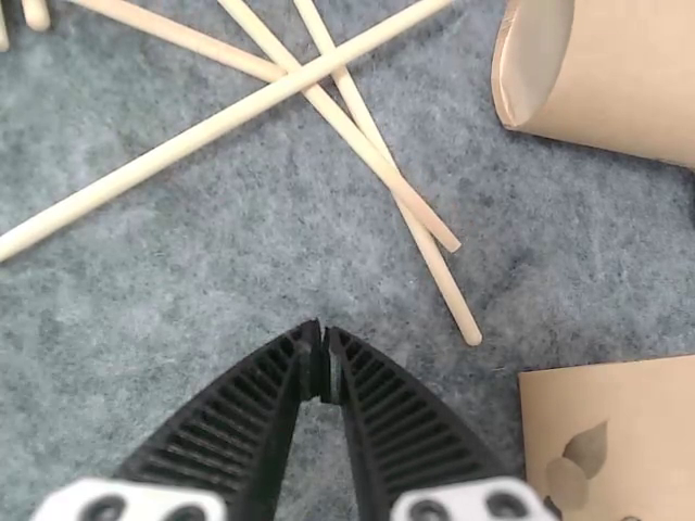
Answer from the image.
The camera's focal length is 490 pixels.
farther item, the point at (272,284) vs the point at (368,441)	point at (272,284)
depth reading for the point at (346,277) (cm)	15.5
the point at (506,339) distance from lens (cm)	16.9
range to the point at (471,390) (cm)	16.2
the point at (601,26) camera distance (cm)	13.4
range the point at (601,26) to the point at (471,390) (cm)	11.4
direct distance the point at (506,339)–the point at (346,277) (cm)	6.0
range the point at (212,327) to the point at (368,441) (cm)	6.8
